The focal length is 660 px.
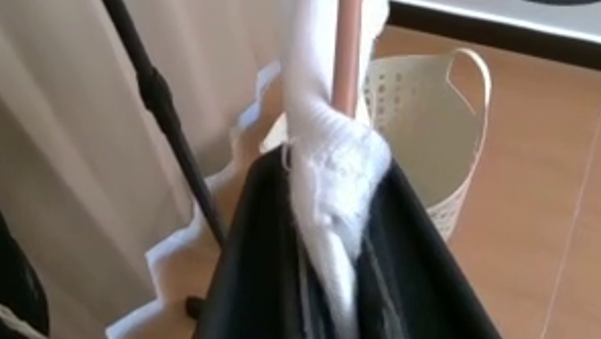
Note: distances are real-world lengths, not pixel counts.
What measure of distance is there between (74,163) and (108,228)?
193 mm

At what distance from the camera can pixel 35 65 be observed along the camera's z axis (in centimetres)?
88.6

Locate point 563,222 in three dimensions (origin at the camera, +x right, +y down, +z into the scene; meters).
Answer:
(0.582, 0.118, 1.480)

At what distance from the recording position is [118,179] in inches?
45.66

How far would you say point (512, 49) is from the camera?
1771 mm

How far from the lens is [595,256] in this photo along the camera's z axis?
4.674 ft

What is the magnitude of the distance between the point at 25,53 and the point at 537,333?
1.088 meters

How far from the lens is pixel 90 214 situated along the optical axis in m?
1.123

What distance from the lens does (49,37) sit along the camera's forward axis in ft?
2.923

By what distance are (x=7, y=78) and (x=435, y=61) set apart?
2.675 feet

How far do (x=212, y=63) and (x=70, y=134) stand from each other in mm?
374

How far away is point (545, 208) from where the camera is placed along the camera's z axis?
1.510 meters

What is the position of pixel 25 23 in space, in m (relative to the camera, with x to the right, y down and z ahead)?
(-0.359, -0.191, 0.845)

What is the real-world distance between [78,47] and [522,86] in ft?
3.841

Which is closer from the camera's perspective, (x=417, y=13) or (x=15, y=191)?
(x=15, y=191)

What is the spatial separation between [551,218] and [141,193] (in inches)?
35.54

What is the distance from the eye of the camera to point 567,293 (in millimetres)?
1386

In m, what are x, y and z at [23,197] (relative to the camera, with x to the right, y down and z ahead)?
(-0.412, 0.042, 0.956)

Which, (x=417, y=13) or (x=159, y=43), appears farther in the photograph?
(x=417, y=13)

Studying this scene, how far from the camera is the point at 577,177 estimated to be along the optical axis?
154.2cm
